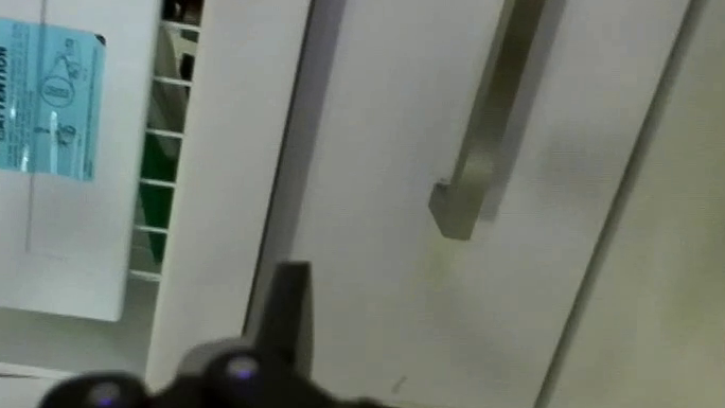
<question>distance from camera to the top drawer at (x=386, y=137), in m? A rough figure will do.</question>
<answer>Estimated at 0.33 m.</answer>
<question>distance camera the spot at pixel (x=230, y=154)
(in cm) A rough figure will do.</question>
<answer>It's roughly 30 cm from the lens.</answer>
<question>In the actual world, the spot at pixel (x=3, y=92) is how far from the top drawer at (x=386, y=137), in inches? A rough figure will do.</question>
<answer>~10 in</answer>
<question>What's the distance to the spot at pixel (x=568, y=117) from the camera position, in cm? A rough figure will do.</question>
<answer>I'd say 33 cm.</answer>
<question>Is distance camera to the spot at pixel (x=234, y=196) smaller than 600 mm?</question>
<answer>yes</answer>
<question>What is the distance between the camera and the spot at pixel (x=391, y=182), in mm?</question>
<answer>Around 337 mm.</answer>
